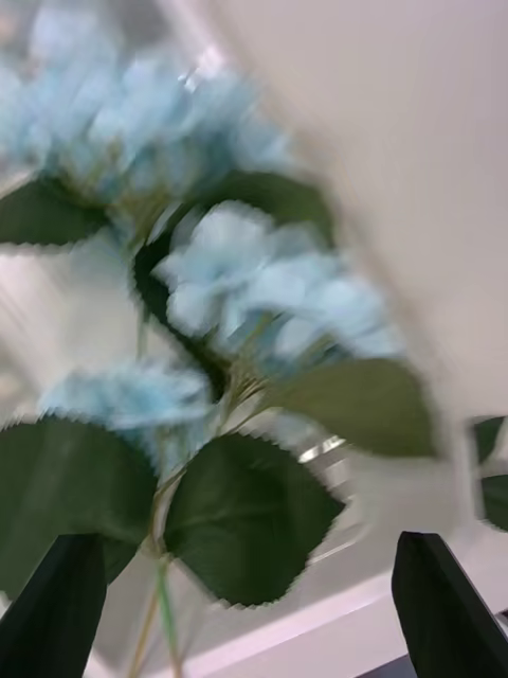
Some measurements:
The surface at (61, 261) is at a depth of 30.1 cm.
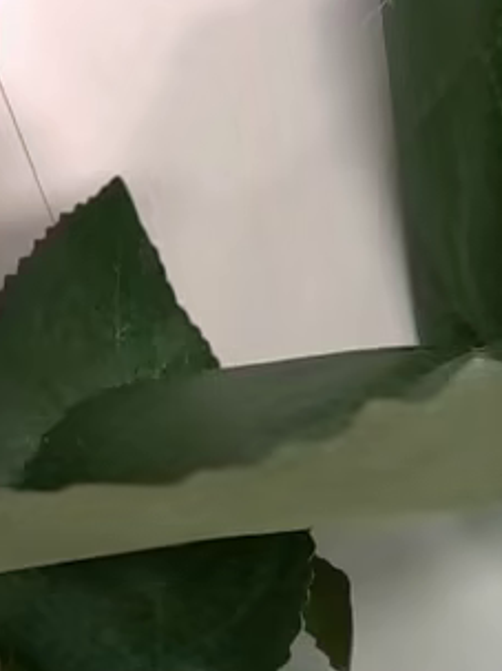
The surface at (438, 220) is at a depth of 13.5 cm.
